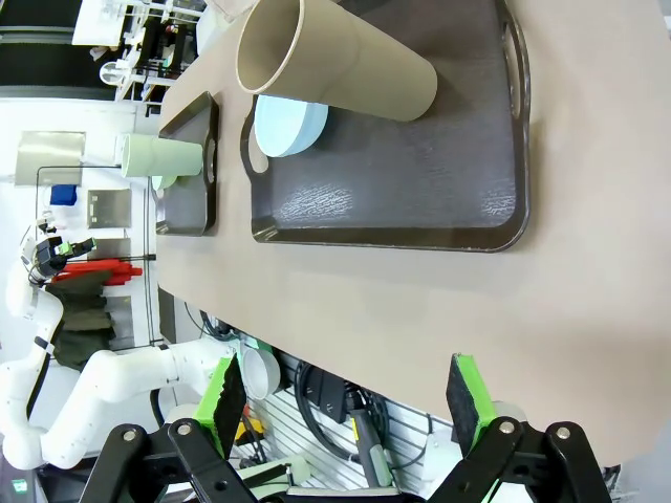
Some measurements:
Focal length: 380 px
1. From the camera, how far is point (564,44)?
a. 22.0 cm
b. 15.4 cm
a.
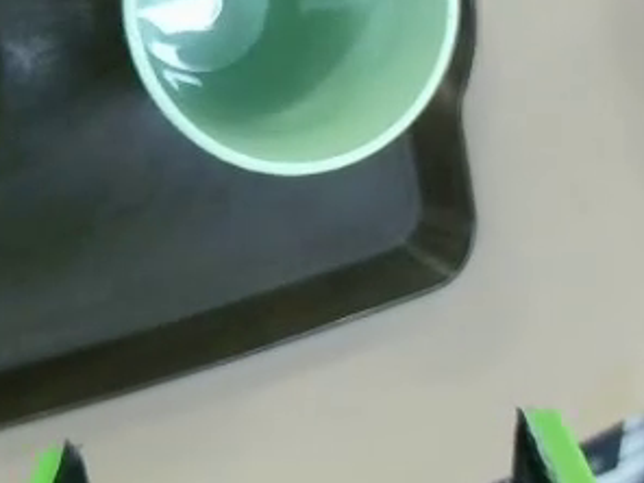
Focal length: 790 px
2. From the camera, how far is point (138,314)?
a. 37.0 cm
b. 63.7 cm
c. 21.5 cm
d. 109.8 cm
a.
